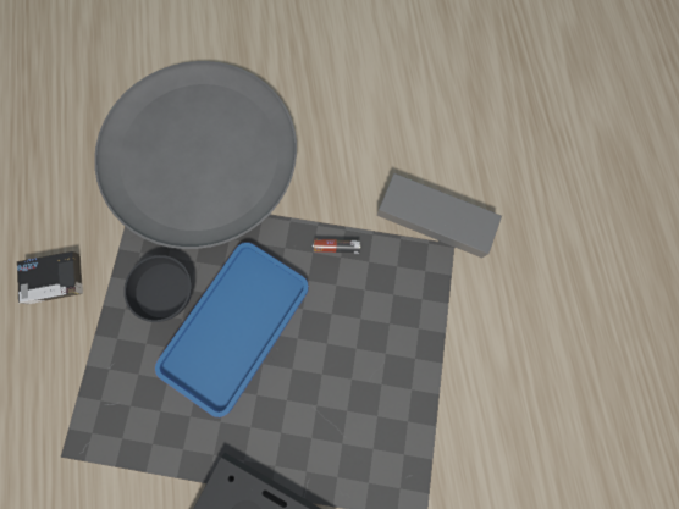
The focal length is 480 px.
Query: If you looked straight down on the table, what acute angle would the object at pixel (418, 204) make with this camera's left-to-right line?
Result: 23 deg.
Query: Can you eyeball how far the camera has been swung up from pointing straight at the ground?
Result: 11 deg.
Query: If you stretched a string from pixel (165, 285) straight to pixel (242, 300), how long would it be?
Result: 0.09 m.
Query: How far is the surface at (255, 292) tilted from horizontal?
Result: 0 deg.
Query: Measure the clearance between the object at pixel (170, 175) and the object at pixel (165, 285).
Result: 0.01 m.
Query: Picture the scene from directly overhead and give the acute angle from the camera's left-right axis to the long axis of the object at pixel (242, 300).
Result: 58 deg.
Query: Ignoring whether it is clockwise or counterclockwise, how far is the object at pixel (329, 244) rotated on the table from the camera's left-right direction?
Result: 1 deg.
